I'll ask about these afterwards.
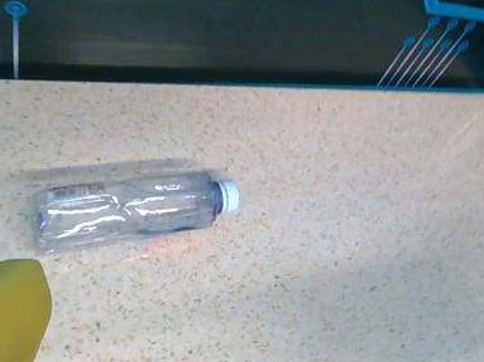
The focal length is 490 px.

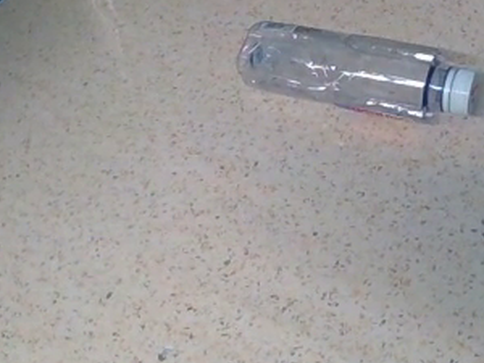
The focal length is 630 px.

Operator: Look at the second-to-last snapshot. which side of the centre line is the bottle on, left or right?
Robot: Left.
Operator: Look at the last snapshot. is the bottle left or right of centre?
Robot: Right.
